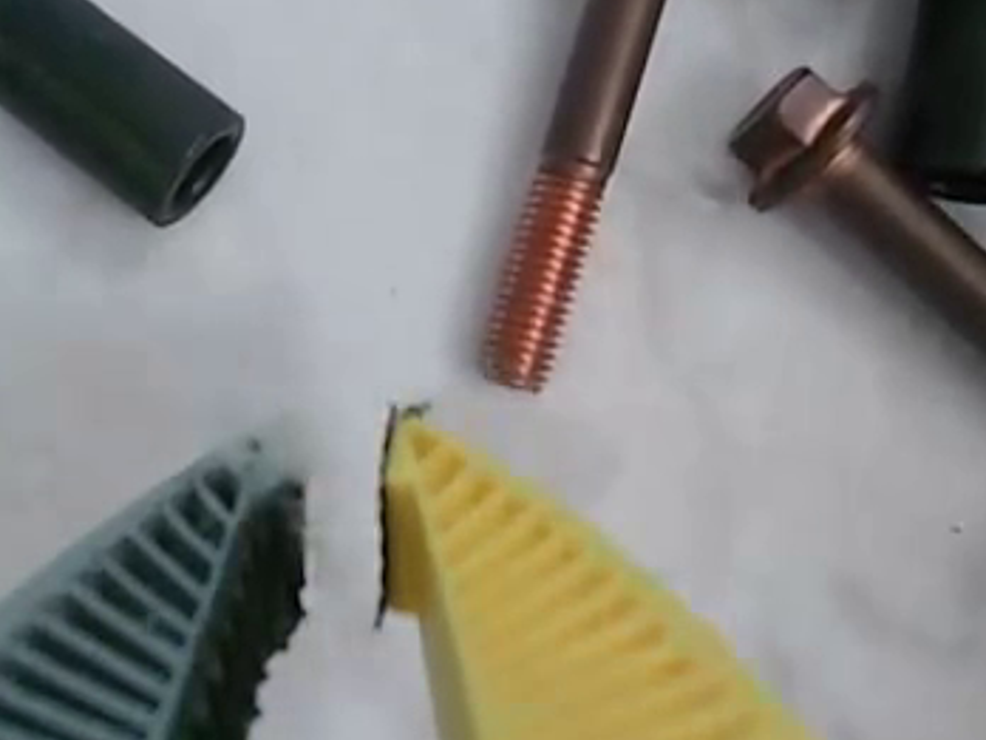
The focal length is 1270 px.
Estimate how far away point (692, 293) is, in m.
0.173
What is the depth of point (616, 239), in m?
0.174
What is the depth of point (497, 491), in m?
0.124
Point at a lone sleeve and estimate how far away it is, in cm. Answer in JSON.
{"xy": [100, 92], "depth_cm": 16.4}
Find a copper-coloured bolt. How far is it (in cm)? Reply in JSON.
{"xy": [619, 92], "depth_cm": 17.0}
